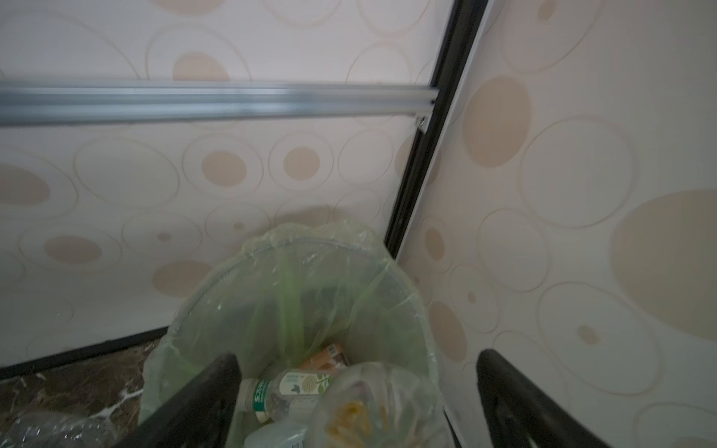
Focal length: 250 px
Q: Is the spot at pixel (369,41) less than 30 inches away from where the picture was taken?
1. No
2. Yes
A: 2
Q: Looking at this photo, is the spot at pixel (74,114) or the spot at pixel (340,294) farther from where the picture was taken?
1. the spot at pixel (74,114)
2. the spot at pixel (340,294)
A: 2
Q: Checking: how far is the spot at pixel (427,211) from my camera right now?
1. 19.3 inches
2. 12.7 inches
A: 1
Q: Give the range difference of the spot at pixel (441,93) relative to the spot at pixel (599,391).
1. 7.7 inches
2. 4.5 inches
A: 2
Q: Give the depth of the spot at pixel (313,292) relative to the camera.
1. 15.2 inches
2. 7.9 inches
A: 1
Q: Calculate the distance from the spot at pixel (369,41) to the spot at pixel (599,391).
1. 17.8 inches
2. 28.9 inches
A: 1
